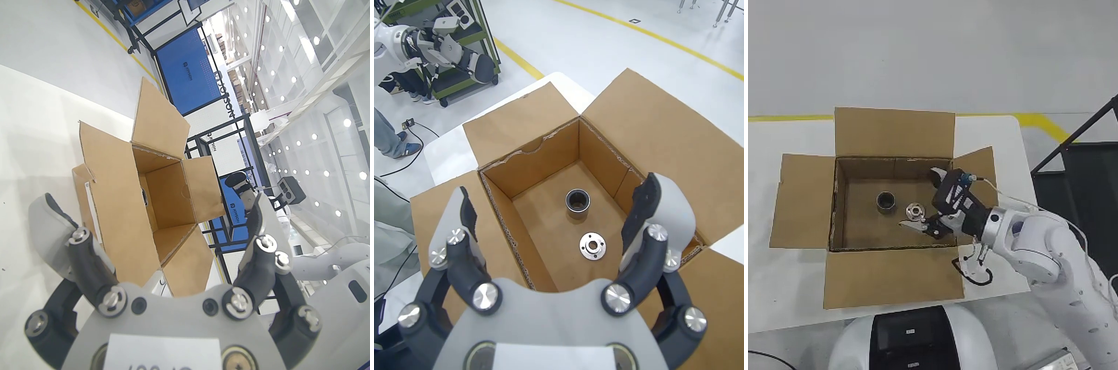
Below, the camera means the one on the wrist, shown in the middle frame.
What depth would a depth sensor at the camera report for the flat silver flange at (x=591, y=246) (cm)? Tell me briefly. About 38.5 cm.
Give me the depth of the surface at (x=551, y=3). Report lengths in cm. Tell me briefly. Depth: 250.5 cm.
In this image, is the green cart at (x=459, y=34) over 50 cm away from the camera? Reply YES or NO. YES
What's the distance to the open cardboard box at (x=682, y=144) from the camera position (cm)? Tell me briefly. The depth is 25.1 cm.
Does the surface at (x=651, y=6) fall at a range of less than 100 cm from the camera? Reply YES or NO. NO
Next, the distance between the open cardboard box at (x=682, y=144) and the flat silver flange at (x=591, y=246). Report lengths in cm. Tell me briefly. 26.3 cm
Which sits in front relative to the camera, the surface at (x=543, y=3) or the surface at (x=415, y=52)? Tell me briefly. That's the surface at (x=415, y=52).
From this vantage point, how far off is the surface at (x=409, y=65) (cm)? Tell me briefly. Close to 30.2 cm.
